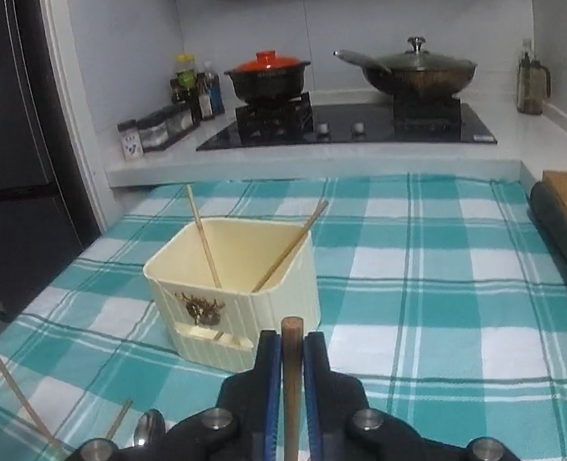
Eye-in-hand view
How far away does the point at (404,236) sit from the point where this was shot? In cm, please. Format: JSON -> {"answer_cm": 59.8}
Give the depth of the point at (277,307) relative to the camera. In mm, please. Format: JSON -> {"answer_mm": 347}
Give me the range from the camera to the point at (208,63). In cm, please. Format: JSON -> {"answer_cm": 127.0}
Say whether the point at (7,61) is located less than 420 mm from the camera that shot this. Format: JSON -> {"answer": false}
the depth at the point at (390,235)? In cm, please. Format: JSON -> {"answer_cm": 60.9}
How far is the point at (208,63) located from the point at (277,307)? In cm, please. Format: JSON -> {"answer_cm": 116.2}
